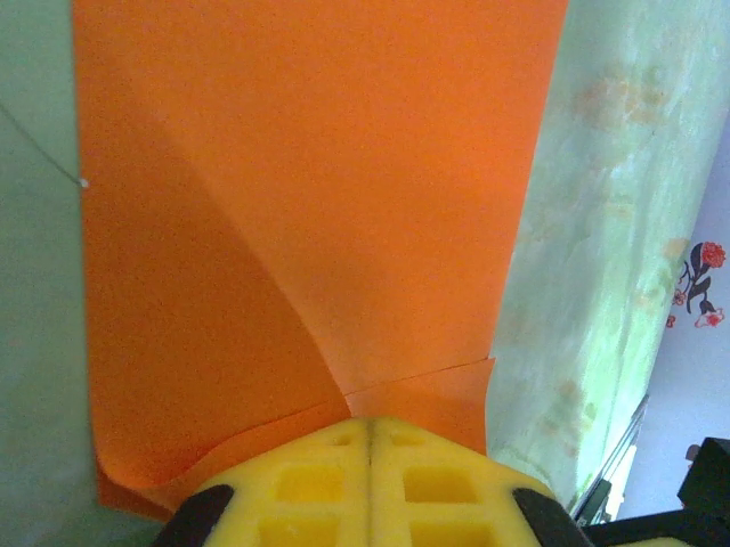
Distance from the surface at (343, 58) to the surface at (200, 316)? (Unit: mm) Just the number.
43
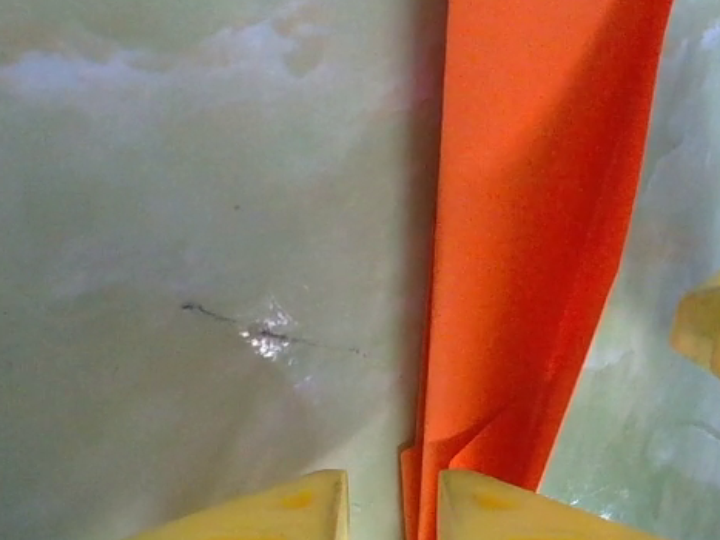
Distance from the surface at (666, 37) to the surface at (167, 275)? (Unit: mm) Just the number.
144
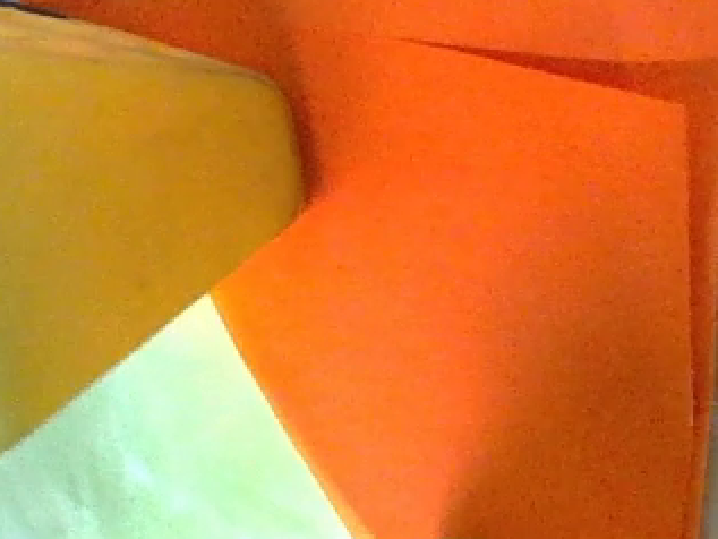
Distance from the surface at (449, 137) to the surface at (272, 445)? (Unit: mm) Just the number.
53
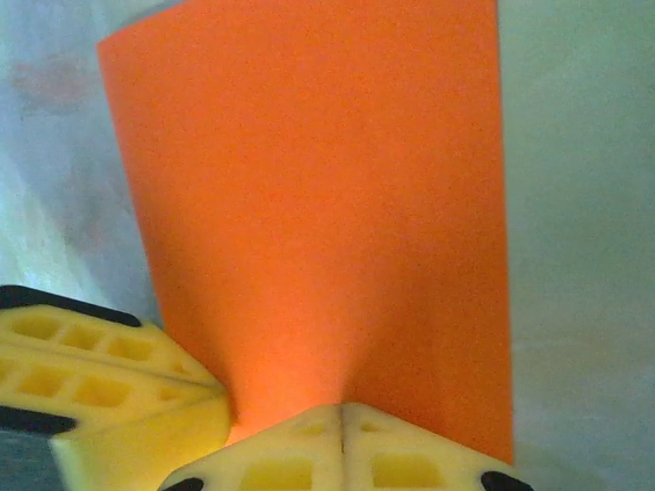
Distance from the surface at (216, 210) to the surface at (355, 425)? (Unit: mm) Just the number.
57
